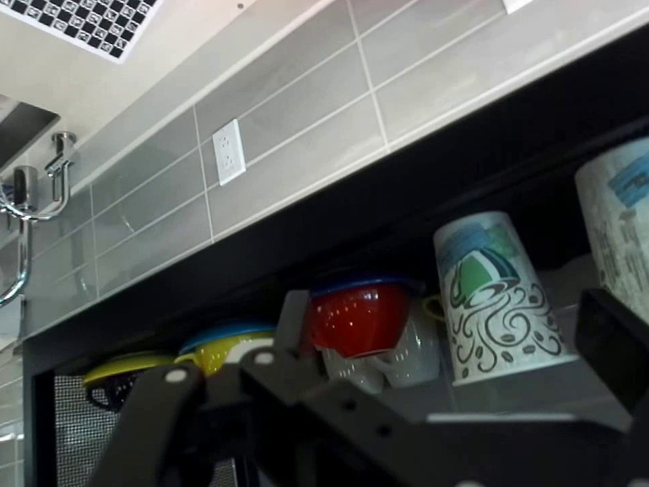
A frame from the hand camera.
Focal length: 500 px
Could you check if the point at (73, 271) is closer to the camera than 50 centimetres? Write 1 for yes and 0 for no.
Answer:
0
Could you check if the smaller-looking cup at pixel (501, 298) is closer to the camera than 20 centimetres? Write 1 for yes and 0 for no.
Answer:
0
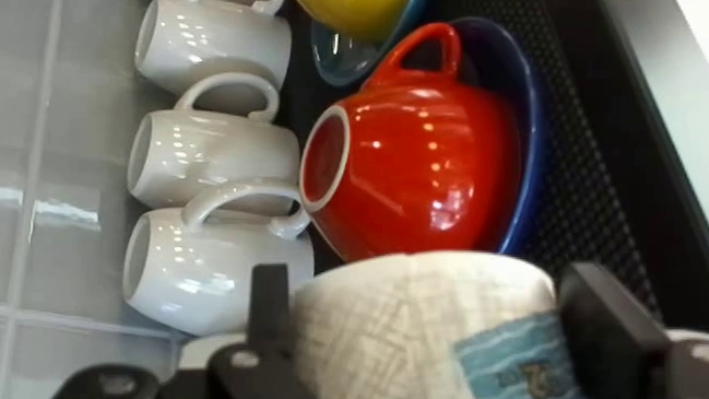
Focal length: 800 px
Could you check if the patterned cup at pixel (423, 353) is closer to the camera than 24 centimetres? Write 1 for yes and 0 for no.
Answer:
1
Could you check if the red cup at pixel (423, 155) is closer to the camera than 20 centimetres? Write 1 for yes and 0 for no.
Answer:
0
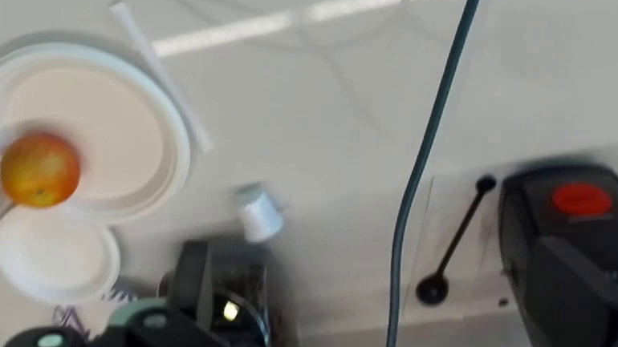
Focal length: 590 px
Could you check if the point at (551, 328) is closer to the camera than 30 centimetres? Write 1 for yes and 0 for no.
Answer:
1
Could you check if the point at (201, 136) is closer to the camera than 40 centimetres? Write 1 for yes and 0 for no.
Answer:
0
